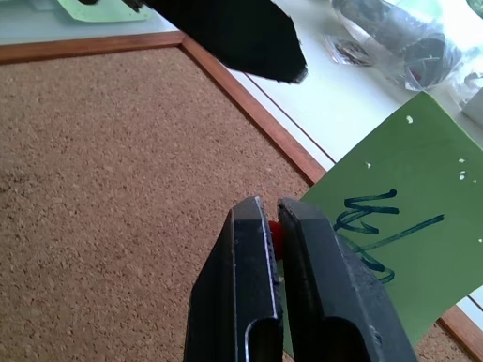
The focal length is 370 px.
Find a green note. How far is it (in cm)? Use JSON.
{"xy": [410, 243], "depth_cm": 10.5}
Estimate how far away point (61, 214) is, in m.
0.172
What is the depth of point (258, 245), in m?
0.075
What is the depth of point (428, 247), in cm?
10.4
